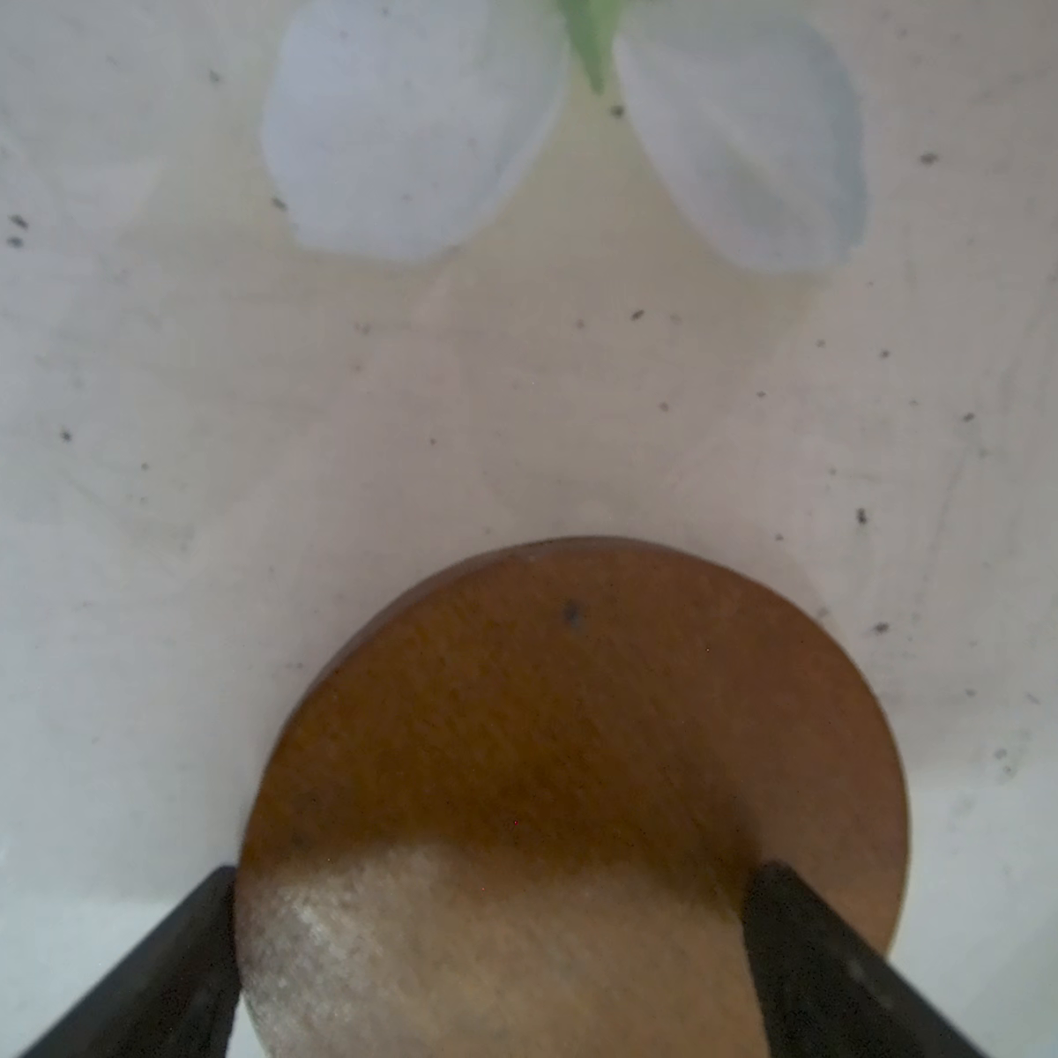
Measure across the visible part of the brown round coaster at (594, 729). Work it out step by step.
Real size: about 9.9 cm
Opposite edges: (257, 798), (905, 798)
Size in the image = 905 - 257 = 648 px
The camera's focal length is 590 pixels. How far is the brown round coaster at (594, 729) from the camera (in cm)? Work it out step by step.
Depth = focal length * real size / size in the image = 590 * 9.9 / 648 = 9.0 cm
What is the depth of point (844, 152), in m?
0.088
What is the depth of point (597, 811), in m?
0.087
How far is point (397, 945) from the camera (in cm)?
8.7
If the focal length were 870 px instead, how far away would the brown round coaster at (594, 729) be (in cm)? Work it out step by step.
Depth = focal length * real size / size in the image = 870 * 9.9 / 648 = 13.3 cm
